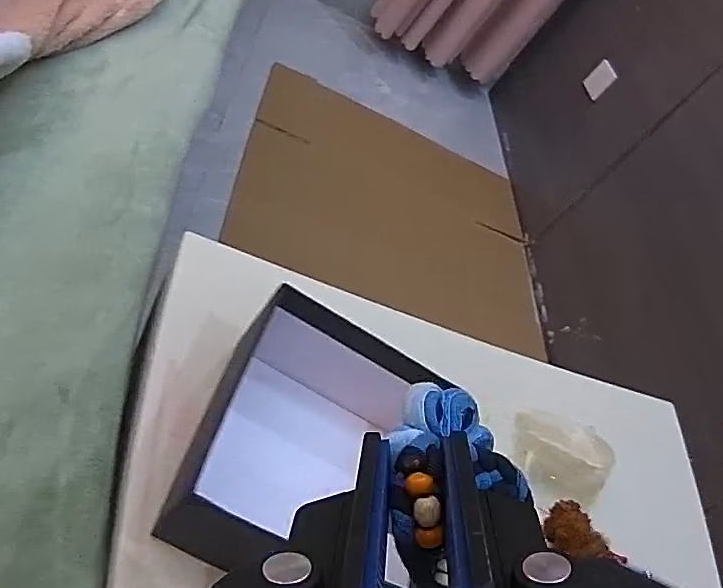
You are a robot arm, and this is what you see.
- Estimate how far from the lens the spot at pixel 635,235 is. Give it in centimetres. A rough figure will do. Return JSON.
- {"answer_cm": 111}
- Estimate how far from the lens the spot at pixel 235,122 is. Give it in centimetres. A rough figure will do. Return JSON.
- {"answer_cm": 116}
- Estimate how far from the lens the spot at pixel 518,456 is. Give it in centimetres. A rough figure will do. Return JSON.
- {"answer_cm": 38}
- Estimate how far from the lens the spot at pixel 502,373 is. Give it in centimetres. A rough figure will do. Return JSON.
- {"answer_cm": 42}
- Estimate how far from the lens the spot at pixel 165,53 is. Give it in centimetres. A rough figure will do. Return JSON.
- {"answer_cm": 45}
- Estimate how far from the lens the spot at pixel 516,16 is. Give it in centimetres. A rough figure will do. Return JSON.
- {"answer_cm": 158}
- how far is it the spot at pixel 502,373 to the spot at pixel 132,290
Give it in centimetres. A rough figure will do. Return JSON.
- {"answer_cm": 25}
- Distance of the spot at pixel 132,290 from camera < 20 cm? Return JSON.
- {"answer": false}
